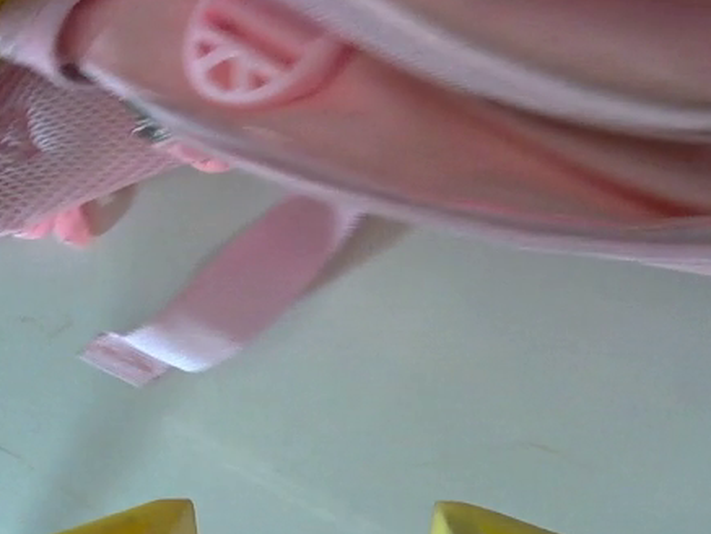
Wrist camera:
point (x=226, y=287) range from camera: 19 cm
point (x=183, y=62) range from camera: 14 cm
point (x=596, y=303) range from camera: 18 cm
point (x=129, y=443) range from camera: 21 cm
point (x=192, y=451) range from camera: 21 cm
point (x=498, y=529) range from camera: 8 cm
